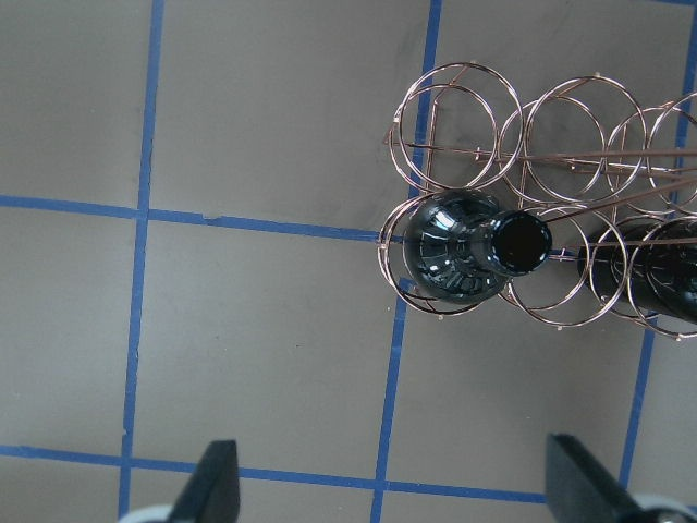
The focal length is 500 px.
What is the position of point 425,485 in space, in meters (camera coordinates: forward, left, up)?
(0.489, -0.068, -0.221)

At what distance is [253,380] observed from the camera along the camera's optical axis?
18.72 inches

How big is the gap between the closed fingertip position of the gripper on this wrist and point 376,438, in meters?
0.343

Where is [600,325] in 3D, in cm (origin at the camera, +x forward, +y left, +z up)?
(47.6, -23.2, -6.3)

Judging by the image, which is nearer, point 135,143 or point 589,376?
point 135,143

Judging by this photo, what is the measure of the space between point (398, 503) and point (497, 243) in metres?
0.375

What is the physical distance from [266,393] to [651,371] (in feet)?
1.212

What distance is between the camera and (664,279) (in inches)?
13.13

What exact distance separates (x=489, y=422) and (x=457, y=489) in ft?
0.245

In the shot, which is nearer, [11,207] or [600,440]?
[11,207]

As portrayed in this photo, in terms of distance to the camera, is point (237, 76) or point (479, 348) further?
point (479, 348)

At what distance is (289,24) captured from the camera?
442 millimetres

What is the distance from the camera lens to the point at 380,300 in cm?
47.0

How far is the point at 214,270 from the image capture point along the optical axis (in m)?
0.464

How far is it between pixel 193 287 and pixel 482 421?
0.992 feet

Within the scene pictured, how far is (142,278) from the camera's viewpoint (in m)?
0.463

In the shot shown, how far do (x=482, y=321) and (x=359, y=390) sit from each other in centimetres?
13.3

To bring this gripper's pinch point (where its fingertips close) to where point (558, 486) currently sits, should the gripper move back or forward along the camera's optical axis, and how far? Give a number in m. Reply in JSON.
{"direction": "back", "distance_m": 0.024}

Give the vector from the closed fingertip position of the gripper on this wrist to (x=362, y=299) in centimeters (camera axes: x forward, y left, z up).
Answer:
(31.0, 0.4, 2.2)

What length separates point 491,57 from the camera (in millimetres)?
449

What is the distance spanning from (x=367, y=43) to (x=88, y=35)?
24.5 centimetres

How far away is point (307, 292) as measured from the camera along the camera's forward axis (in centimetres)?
46.8

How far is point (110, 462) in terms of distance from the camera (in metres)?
0.481

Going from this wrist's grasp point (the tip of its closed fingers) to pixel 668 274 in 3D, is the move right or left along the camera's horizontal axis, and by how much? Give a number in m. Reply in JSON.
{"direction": "right", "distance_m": 0.196}

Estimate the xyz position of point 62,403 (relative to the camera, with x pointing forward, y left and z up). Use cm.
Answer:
(47.4, 27.7, -13.8)
